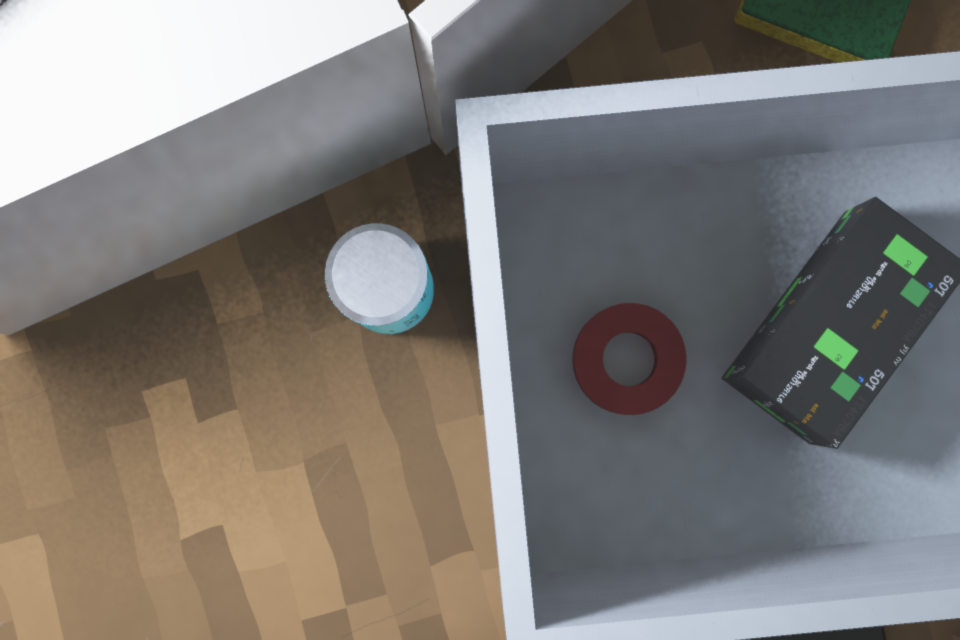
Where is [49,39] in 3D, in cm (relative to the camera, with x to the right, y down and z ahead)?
(-17.3, -11.3, 64.6)

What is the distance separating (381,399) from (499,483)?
0.765ft

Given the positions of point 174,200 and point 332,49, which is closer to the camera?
point 332,49

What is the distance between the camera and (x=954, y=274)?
88.4 centimetres

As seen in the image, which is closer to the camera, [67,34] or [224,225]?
[67,34]

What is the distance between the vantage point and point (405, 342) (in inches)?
37.84

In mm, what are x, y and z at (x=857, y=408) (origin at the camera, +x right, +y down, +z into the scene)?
(207, 48, 880)

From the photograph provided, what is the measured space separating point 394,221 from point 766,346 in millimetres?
236

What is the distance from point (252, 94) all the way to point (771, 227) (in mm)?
413

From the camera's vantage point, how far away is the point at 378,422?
0.959 meters

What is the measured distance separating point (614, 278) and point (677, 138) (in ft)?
0.442

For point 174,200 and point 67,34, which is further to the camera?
point 174,200

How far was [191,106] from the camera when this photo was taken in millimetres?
645

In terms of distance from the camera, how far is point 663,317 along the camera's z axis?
37.01 inches

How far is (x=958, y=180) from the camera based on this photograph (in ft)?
3.159

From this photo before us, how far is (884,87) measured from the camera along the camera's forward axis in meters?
0.748

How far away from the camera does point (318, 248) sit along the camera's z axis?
0.963 m

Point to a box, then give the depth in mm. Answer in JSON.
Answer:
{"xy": [845, 323], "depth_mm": 882}
